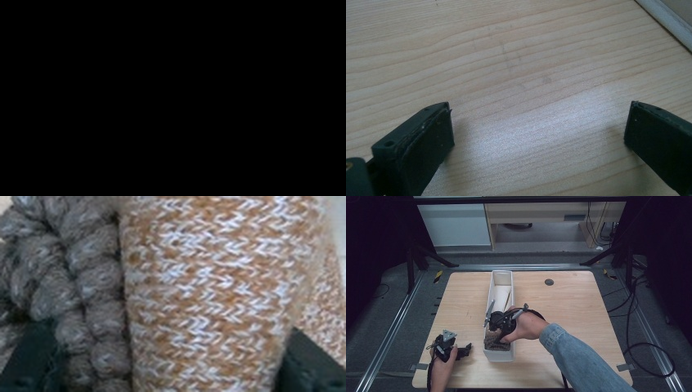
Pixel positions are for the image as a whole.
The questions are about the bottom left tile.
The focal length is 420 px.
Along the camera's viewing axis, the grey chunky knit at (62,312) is 9.3 cm out.
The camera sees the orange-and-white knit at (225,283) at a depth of 8.2 cm.
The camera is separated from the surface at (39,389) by 7.3 cm.
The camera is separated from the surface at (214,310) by 8.1 cm.
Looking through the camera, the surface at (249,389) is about 8.2 cm away.
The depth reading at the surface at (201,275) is 8.1 cm.
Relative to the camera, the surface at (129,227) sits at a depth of 8.8 cm.
